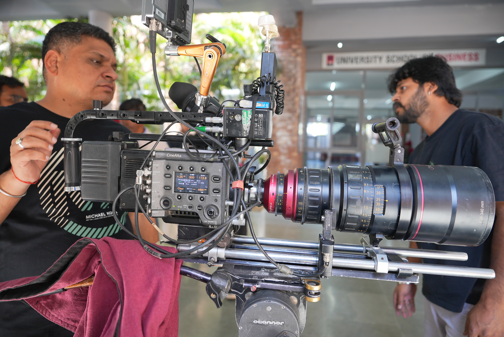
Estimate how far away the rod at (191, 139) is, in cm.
71.4
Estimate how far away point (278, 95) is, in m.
0.669
